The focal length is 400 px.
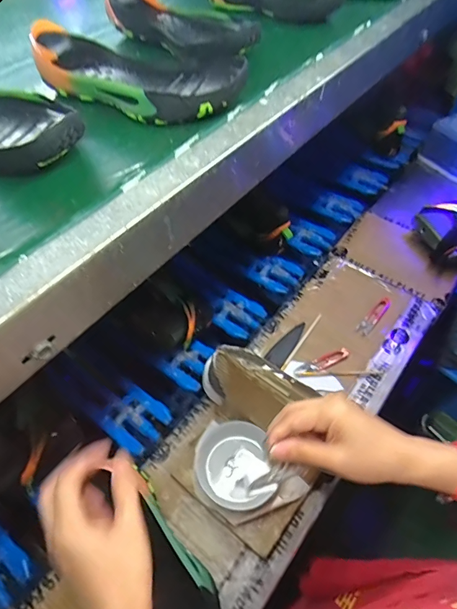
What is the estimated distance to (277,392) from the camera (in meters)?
0.47

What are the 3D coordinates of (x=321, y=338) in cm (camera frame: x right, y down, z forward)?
(16.4, 6.0, 70.8)

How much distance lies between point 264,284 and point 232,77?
0.45 meters

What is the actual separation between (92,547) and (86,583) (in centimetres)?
2.2

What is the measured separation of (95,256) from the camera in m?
0.34

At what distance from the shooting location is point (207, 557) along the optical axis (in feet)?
1.71

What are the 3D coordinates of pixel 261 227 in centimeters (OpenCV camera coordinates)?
(7.4, -16.9, 88.7)

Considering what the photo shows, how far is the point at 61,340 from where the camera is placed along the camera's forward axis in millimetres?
361

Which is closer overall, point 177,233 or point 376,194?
point 177,233

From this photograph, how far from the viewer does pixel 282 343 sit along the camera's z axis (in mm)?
714

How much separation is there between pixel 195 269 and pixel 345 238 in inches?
13.04

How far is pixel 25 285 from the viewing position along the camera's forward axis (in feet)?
1.04

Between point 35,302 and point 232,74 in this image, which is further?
point 232,74

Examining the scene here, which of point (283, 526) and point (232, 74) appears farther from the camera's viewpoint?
point (283, 526)

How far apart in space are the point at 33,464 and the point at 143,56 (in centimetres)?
61.5

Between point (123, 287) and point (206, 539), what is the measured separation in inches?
14.30

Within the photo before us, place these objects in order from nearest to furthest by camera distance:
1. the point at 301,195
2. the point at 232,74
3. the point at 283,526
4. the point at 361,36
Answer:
the point at 232,74
the point at 283,526
the point at 361,36
the point at 301,195

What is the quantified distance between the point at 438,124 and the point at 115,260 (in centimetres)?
99.3

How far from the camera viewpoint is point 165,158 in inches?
16.61

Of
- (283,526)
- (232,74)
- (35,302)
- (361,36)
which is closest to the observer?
(35,302)

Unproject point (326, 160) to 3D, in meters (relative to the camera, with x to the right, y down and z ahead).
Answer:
(0.252, -0.369, 1.036)

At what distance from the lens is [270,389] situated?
476 mm

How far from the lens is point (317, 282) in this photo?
79.7 cm
